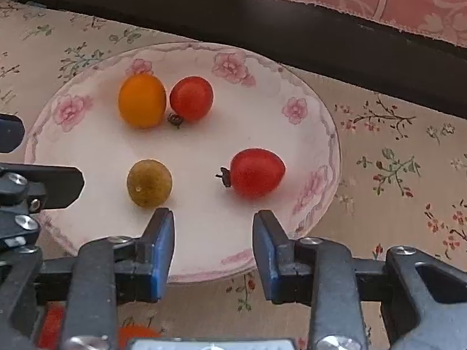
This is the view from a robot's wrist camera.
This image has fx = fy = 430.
Sweeping the orange fruit near (142, 96) farther from the large dark tomato near (257, 171): fingers go on which side of the orange fruit near (142, 96), left or right, in the camera view?
[a] left
[b] right
[b]
Which way would a fan aimed from the orange fruit near (142, 96) at the large dark tomato near (257, 171) push the air, right or left as seen by the camera?
[a] right
[b] left
[a]
